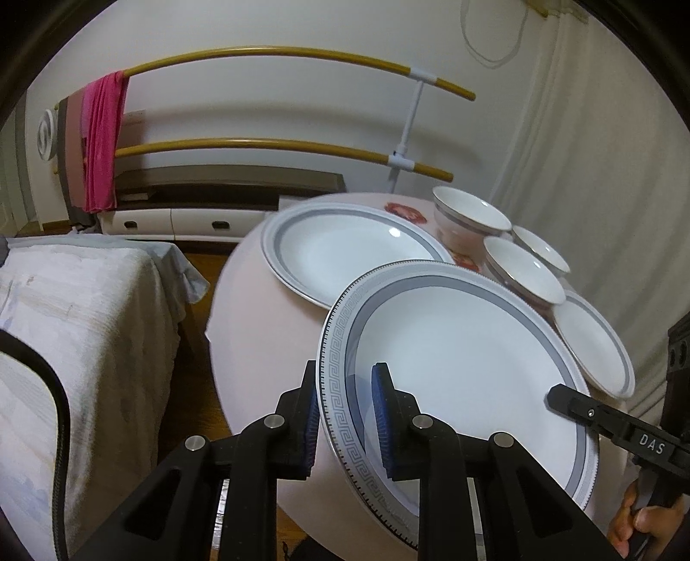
How much distance separates the camera from the spot at <351, 438>? Round it.
=> 10 centimetres
Between the spot at <307, 218> and the spot at <568, 353>, how far is it? Round it.
=> 32 centimetres
Could you check which is nearer to the camera, the spot at <313, 157> or the spot at <469, 432>?
=> the spot at <469, 432>
